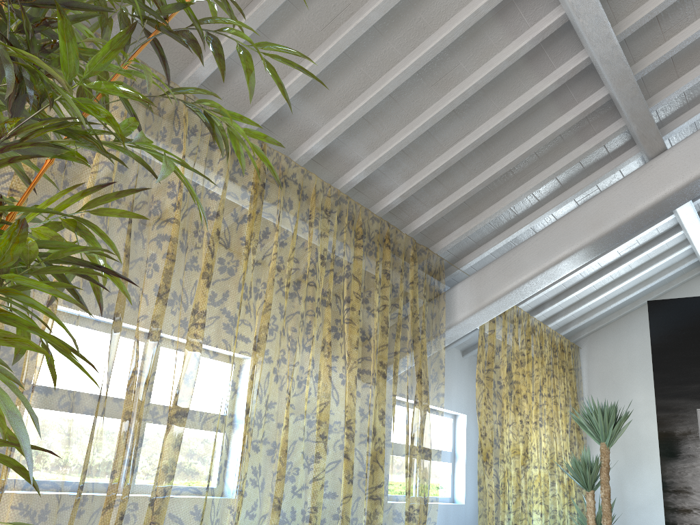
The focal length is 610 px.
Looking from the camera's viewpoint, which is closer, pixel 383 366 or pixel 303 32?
pixel 303 32

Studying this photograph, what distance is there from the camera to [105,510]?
34.0 ft

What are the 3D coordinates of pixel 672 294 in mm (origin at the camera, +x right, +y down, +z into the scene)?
(3729, 375, 6998)

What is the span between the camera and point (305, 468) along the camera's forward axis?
7.78 m

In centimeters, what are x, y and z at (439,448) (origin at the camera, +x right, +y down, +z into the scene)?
(138, 288, 941)

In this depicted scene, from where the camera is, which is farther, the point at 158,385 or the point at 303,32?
the point at 158,385

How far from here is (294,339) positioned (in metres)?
8.31

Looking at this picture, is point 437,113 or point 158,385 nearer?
point 437,113

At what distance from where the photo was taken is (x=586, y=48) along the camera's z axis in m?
3.47

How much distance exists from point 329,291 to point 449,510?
690 centimetres

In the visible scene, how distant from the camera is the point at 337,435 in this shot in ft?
26.8

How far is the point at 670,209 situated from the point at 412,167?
75.8 inches

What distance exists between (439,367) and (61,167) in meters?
6.34

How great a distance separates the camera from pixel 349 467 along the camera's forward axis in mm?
11214

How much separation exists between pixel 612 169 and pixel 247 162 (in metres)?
5.30

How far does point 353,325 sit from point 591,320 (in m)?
5.66

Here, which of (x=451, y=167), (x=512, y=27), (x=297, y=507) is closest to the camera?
(x=512, y=27)

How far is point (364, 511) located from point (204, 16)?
6665mm

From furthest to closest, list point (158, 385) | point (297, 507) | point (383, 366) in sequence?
point (383, 366)
point (158, 385)
point (297, 507)

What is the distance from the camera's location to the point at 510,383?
11.9m

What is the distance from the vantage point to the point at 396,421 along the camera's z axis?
30.0ft

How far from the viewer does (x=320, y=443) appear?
38.1 ft

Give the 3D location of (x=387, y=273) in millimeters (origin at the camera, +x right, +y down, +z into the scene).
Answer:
(857, 244, 13941)
